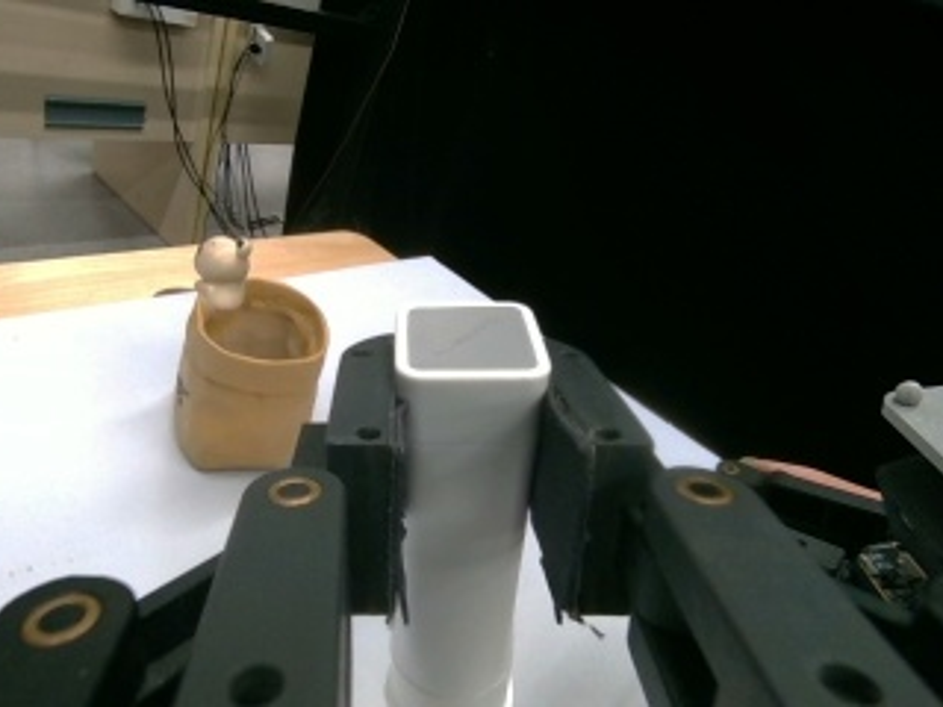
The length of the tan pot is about 3.9 inches.
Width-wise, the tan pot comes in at 2.6 inches.
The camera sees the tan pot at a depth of 11.5 inches.
